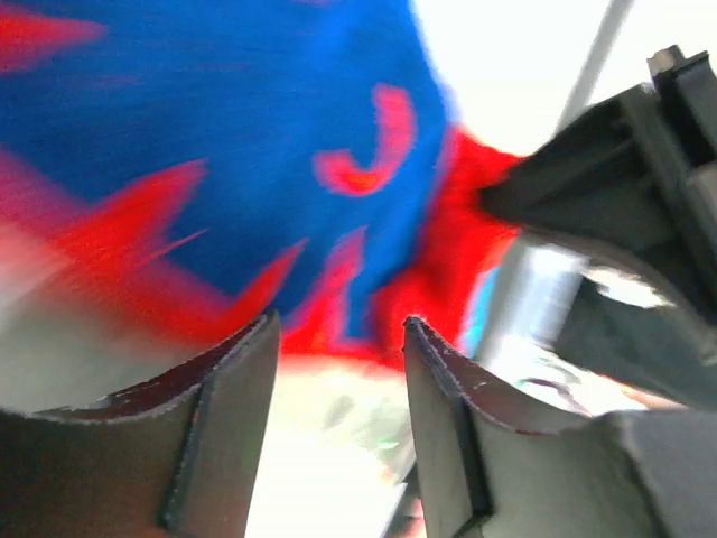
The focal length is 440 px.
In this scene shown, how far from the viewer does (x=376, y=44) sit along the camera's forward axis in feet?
0.483

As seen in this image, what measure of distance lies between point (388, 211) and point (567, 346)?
3.388ft

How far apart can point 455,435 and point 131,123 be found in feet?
0.297

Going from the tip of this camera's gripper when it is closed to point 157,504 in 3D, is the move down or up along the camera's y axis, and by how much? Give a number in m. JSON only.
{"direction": "down", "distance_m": 0.017}

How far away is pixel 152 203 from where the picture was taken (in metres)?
0.105

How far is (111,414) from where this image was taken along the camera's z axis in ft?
0.210

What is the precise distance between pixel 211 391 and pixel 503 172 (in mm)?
177

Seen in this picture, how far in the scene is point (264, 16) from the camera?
0.365 feet

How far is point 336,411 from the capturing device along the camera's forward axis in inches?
9.03

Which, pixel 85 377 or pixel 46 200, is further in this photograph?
pixel 85 377

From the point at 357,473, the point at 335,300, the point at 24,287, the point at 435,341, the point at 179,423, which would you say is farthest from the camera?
the point at 357,473

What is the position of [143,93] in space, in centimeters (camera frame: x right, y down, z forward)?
(-4.6, -3.9, 9.4)

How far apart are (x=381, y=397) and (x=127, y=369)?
0.593 ft

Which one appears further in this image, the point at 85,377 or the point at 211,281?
the point at 211,281

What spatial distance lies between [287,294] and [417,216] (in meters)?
0.083

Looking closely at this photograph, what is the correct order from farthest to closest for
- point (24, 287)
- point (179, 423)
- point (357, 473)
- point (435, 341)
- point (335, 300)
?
point (357, 473) > point (335, 300) > point (435, 341) > point (24, 287) > point (179, 423)

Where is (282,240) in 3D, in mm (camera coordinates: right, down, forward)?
(-25, -10, 145)

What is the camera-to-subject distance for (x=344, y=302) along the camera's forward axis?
0.191 metres

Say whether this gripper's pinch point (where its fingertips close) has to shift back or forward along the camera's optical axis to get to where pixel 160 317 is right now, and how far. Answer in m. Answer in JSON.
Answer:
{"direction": "back", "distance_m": 0.030}

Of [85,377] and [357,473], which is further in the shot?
[357,473]

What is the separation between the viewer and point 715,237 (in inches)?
5.28

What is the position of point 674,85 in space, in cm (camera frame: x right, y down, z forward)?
(11.1, -6.5, 15.2)

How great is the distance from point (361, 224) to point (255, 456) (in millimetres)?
95

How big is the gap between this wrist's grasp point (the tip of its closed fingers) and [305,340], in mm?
34

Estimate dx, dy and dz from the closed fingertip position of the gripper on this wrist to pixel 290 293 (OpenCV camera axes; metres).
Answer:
(-0.018, -0.010, 0.009)

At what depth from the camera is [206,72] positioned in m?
0.104

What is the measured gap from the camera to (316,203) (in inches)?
5.96
